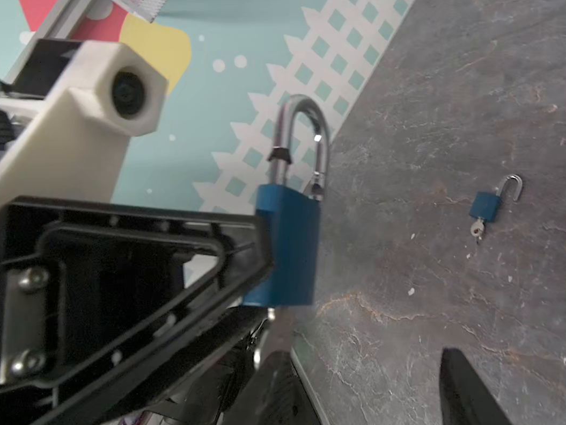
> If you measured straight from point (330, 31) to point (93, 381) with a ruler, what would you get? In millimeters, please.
about 690 mm
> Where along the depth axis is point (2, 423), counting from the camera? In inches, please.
about 4.5 in
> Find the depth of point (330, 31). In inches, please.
about 26.6 in
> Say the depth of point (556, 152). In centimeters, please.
about 27.6 cm
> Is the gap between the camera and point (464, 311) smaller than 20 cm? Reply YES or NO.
NO
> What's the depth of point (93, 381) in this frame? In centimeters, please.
about 11.5 cm
